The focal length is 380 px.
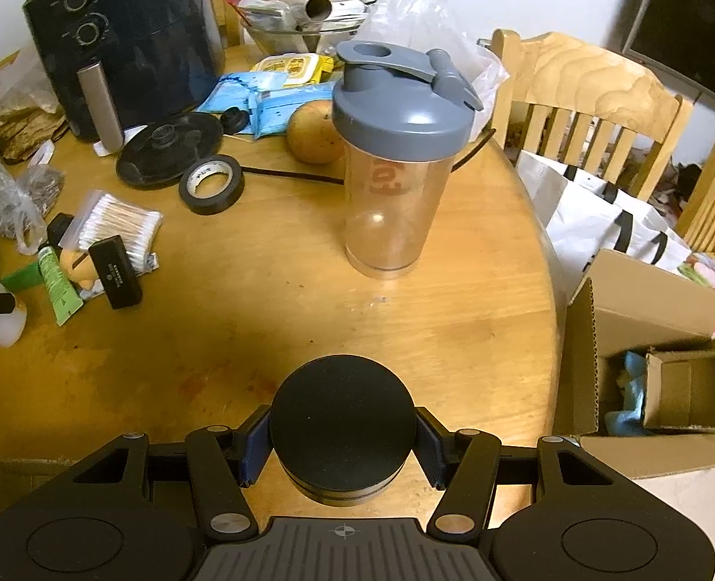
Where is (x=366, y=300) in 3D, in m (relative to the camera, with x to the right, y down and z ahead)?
(0.008, 0.009, 0.345)

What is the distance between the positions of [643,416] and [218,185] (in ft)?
2.376

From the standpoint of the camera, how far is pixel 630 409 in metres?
0.513

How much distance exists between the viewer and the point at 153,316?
32.8 centimetres

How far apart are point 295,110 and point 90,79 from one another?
0.267 meters

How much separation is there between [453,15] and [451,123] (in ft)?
1.111

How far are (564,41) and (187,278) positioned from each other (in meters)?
0.583

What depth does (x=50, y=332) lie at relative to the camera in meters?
0.313

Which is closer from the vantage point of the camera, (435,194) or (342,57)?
(342,57)

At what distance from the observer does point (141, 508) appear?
5.0 centimetres

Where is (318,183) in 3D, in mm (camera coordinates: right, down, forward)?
(-43, -120, 417)

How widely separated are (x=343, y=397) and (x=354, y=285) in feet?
0.756

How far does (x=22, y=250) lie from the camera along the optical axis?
0.343 metres

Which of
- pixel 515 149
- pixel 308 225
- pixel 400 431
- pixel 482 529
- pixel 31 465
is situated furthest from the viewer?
pixel 515 149

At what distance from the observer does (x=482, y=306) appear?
0.348 metres

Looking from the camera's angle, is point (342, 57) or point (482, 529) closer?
point (482, 529)

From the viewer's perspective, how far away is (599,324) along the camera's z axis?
0.489m

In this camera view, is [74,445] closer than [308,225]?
Yes

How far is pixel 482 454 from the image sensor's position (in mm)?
84

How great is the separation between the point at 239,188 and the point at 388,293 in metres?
0.196

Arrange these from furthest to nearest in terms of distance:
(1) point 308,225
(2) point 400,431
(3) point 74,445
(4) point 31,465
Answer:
1. (1) point 308,225
2. (3) point 74,445
3. (4) point 31,465
4. (2) point 400,431

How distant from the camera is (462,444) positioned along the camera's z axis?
94mm

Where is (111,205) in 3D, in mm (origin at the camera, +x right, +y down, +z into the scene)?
(-252, -93, 331)
